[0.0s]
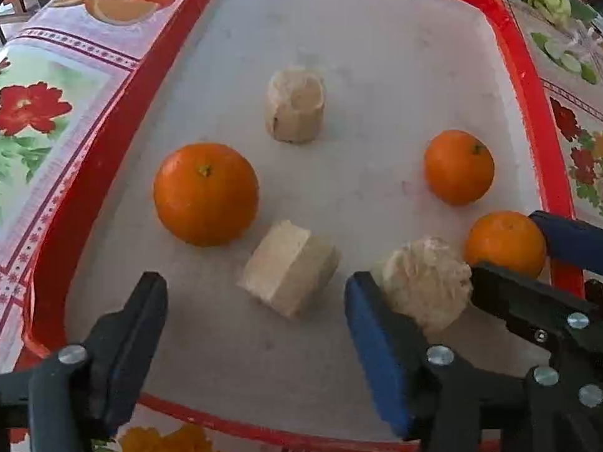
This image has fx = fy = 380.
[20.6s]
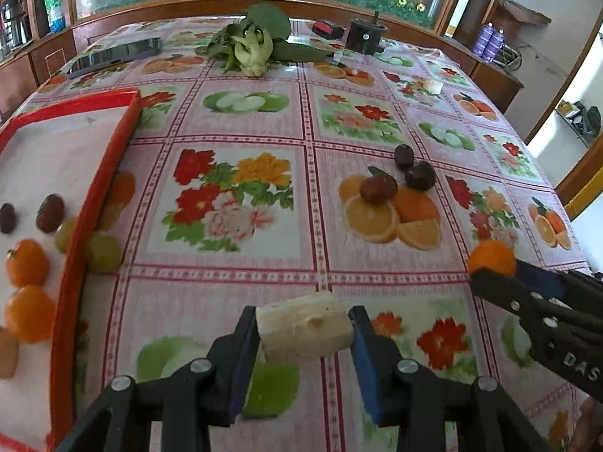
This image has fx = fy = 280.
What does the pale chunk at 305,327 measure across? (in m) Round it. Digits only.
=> 0.04
